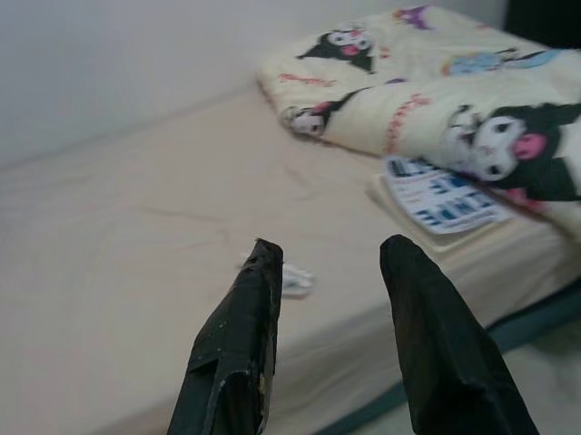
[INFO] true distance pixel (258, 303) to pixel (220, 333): 10mm
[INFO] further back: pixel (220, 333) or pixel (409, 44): Pixel (409, 44)
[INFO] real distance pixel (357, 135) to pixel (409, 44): 452mm
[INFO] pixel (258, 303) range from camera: 74mm
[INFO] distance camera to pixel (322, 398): 622mm
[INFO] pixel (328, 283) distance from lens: 582mm
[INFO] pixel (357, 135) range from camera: 767mm
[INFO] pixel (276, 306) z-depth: 85mm
